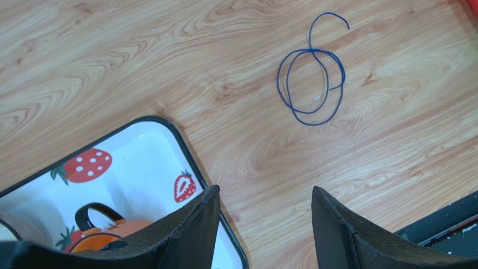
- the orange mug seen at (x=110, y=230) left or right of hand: left
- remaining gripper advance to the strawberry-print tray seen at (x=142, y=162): 0.16 m
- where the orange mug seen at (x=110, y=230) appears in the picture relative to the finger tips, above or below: below
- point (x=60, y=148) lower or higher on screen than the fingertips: higher
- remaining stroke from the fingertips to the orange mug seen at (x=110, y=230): 0.05 m
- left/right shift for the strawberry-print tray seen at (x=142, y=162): left: 0.17 m
